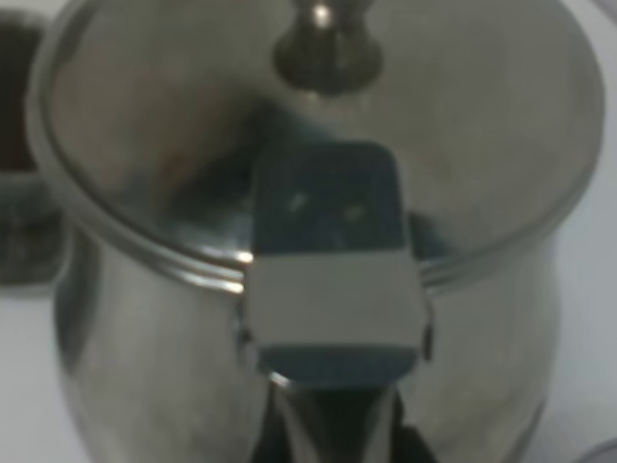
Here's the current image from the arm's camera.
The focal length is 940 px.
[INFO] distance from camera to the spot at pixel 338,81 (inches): 5.2
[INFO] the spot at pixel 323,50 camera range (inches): 5.2
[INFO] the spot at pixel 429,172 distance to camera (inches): 5.0
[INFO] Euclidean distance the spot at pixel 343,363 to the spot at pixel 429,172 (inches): 1.9
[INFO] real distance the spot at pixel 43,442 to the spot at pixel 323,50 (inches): 6.7
